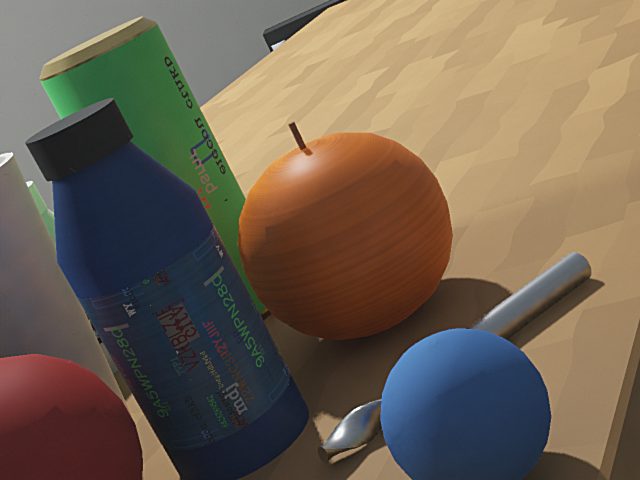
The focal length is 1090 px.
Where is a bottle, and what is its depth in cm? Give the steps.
Pixel: (166, 300)
Edges: (68, 116), (255, 470)
Apparent span = sqrt((255 - 68)^2 + (470 - 116)^2) = 400 px
True span: about 12.5 cm
Distance from the camera = focal length * true span / apparent span = 1090 * 12.5 / 400 = 34.1 cm
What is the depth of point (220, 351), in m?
0.336
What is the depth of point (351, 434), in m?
0.326
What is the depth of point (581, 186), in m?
0.444
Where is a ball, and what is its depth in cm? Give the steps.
Pixel: (465, 409)
Edges: (381, 404), (549, 404)
Apparent span = 549 - 381 = 168 px
True span: about 4.1 cm
Distance from the camera = focal length * true span / apparent span = 1090 * 4.1 / 168 = 26.6 cm
